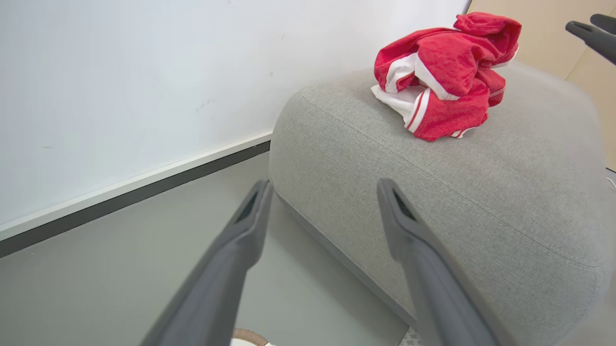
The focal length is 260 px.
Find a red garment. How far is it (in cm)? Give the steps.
Pixel: (432, 66)
Endpoints: (387, 103), (513, 56)
Size in the image = √((513 − 387)² + (103 − 56)²) = 134 px
Actual size ≈ 19.3 cm
Distance from the camera = focal length × actual size ÷ size in the image = 260 × 19.3 ÷ 134 = 37.4 cm
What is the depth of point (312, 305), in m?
0.505
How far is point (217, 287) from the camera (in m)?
0.063
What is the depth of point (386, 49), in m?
0.411
